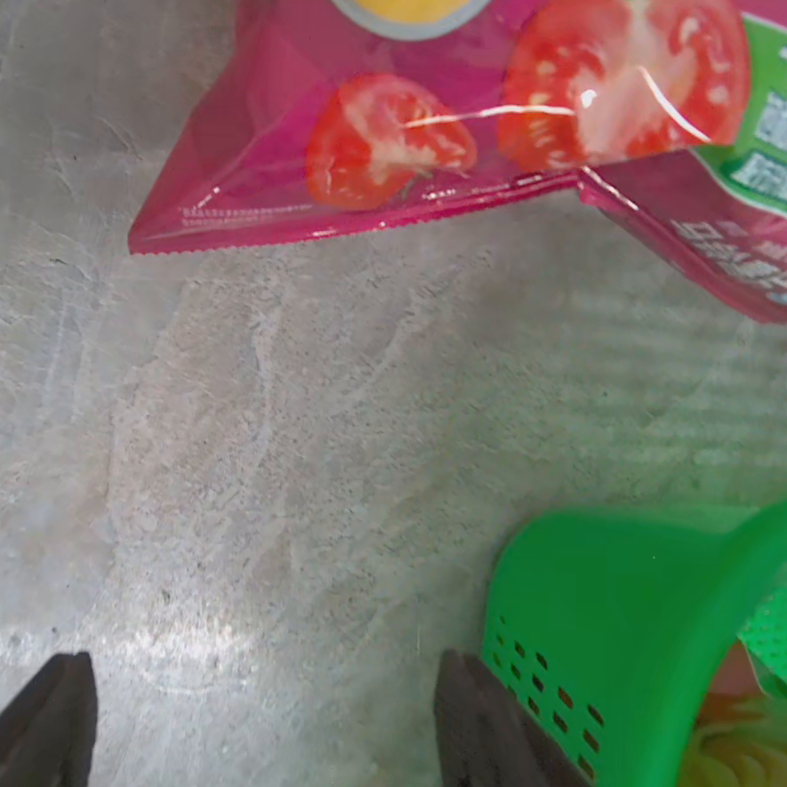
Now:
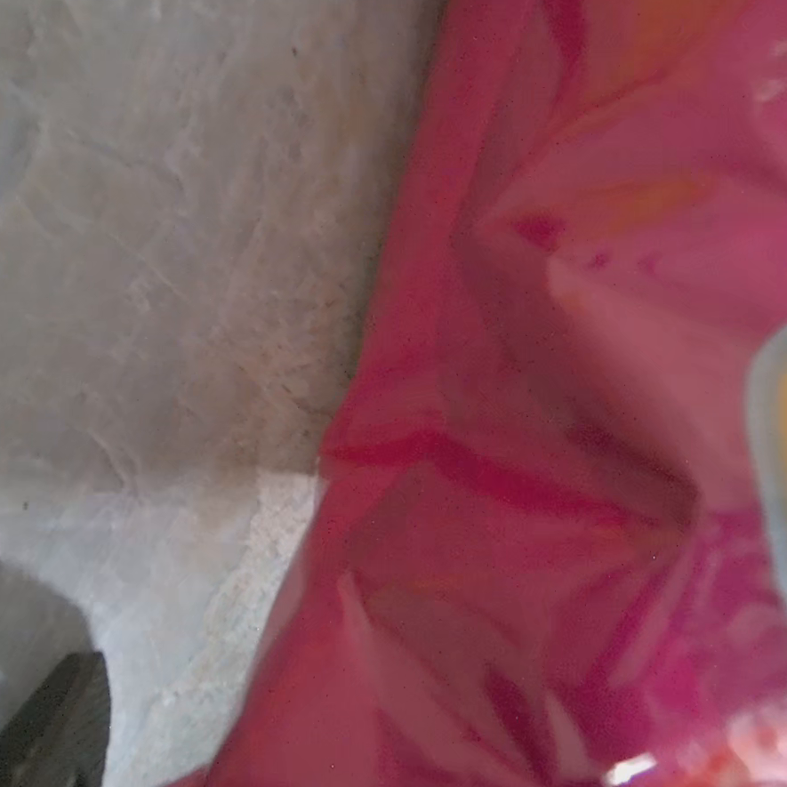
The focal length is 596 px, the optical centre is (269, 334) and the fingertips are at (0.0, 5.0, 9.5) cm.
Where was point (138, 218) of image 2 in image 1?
out of view
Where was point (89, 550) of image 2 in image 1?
[116, 185]
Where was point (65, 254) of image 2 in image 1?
[61, 21]
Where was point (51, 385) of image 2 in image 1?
[71, 92]
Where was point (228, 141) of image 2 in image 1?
out of view
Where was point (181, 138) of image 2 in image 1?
out of view
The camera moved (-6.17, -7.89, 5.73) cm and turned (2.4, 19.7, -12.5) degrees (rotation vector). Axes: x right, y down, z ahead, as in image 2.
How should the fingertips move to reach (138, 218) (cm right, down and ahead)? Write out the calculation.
Match in image 1: out of view, so can't triangulate
Estimated depth: about 8.7 cm
Right of the camera = (x - centre x) * depth / focal length = (138 - 269) * 8.7 / 596 = -1.9 cm
Down from the camera = (y - centre y) * depth / focal length = (218 - 334) * 8.7 / 596 = -1.7 cm
Offset = (right, down, depth) - fingertips = (-1.9, -1.7, 8.7) - (0.0, 5.0, 9.5) = (-1.9, -6.7, -0.8) cm
Between the fingers? no
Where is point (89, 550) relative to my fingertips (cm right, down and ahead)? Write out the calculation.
Match in image 1: (116, 185)
Lens distortion: small
Without the rotation = (116, 185) rotated by (-2.4, -19.7, 12.5) degrees = (-87, 132)
Disparity in y = 132 - 550 = -418 px
Pixels from centre = 132 - 334 = -202 px
Depth = (focal length * move down - pixels from centre * move ahead) / disparity = (596 * (-7.89) - (-202) * 5.73) / (-418) = (-4702.44 - (-1157.46)) / (-418) = -3544.98 / (-418) = 8.5 cm
Right of the camera: about -2.5 cm
Down from the camera: about 2.8 cm
Offset = (right, down, depth) - fingertips = (-2.5, 2.8, 8.5) - (0.0, 5.0, 9.5) = (-2.5, -2.2, -1.0) cm
Between the fingers? no
